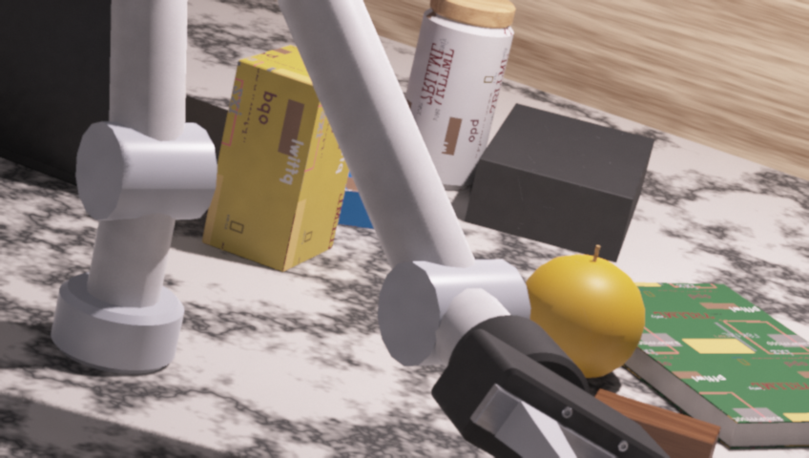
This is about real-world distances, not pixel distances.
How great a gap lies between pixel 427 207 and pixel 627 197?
1.581 feet

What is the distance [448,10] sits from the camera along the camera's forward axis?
1.657 m

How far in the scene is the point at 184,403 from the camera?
1.220 metres

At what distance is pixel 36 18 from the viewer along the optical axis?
1493 millimetres

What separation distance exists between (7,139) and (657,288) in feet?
1.491

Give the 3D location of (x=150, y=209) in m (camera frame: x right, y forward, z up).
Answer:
(-0.138, 1.217, 0.011)

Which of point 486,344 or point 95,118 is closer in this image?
point 486,344

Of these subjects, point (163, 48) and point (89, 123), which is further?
point (89, 123)

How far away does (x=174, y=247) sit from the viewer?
1.449 meters

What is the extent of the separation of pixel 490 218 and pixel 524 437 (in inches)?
26.39

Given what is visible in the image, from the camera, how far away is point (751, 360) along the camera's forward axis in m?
1.430

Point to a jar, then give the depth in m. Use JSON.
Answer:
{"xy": [459, 82], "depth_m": 1.666}

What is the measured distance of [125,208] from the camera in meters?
1.207

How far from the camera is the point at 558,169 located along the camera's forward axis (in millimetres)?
1633

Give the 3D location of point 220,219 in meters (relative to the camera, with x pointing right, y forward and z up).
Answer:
(-0.119, 1.459, 0.006)

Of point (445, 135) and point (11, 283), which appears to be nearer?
point (11, 283)

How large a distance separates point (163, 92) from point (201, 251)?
255mm

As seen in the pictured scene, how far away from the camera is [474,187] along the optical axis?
1624 millimetres
